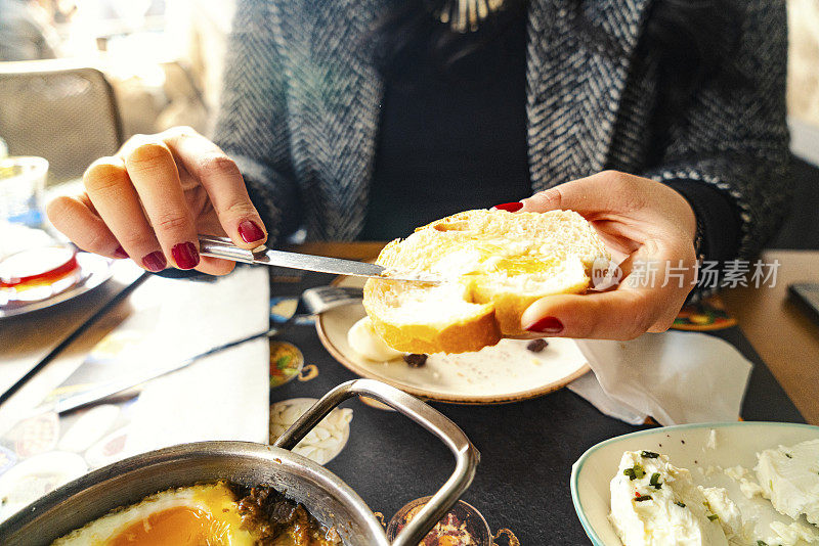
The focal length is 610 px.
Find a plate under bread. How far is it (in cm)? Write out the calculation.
Location: (459, 369)
Edges: (321, 343), (584, 373)
Size in the image = √((584 - 321)² + (373 - 343)²) = 265 px
Actual size ≈ 16.9 cm
Distance from the camera = focal length × actual size / size in the image = 610 × 16.9 / 265 = 38.9 cm
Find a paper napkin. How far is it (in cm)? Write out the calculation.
Location: (664, 378)
Edges: (572, 382), (746, 380)
Size in the image = √((746 - 572)² + (382 - 380)²) = 174 px
Actual size ≈ 10.6 cm
Distance from the camera = focal length × actual size / size in the image = 610 × 10.6 / 174 = 37.2 cm
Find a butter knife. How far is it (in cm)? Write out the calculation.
Location: (303, 262)
Edges: (199, 245), (440, 280)
Size in the image = √((440 - 199)² + (280 - 245)²) = 244 px
Actual size ≈ 12.2 cm
Distance from the camera = focal length × actual size / size in the image = 610 × 12.2 / 244 = 30.5 cm
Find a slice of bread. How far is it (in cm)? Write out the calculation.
Location: (478, 277)
Edges: (370, 316), (597, 236)
Size in the image = √((597 - 370)² + (316 - 236)²) = 241 px
Actual size ≈ 12.8 cm
Distance from the camera = focal length × actual size / size in the image = 610 × 12.8 / 241 = 32.4 cm
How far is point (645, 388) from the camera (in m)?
0.364
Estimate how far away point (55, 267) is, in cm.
45.5
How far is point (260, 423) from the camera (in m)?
0.343
